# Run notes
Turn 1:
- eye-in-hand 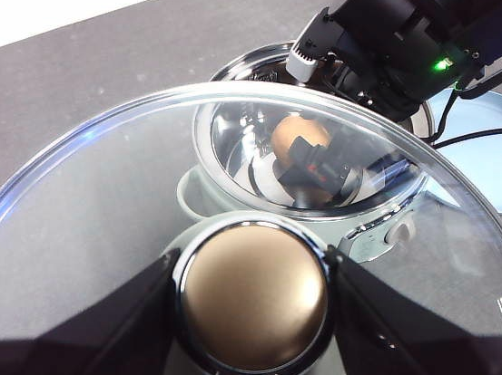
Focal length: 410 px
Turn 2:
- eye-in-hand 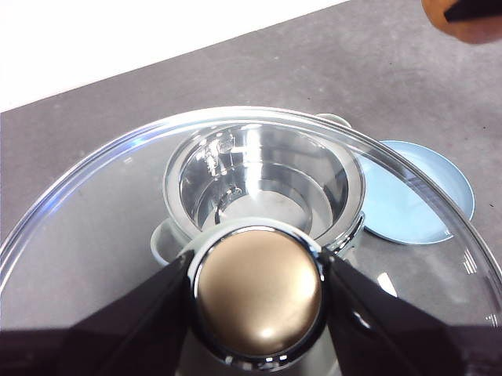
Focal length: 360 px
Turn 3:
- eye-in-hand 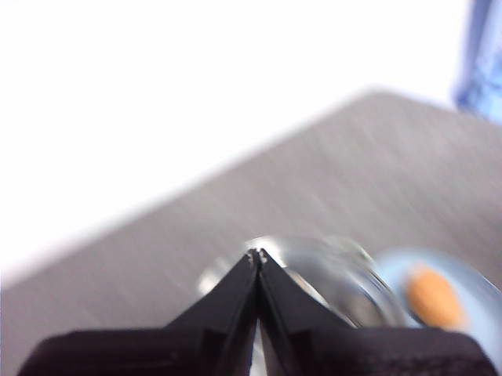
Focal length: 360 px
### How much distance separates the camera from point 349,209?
0.724 m.

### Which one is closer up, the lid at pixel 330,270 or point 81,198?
The lid at pixel 330,270.

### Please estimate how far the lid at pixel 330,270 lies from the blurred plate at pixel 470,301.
0.237 m.

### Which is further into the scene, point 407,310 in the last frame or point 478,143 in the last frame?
Point 478,143 in the last frame.

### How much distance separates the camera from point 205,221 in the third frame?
0.745 m.

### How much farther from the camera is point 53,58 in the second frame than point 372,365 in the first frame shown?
0.621 m.

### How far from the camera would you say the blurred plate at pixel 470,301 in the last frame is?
0.531 m.

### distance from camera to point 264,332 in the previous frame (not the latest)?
0.098 m.

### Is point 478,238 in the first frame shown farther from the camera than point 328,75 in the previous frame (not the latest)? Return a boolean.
False

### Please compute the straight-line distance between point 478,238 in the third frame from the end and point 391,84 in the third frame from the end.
0.186 m.

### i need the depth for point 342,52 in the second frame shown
0.832 m.

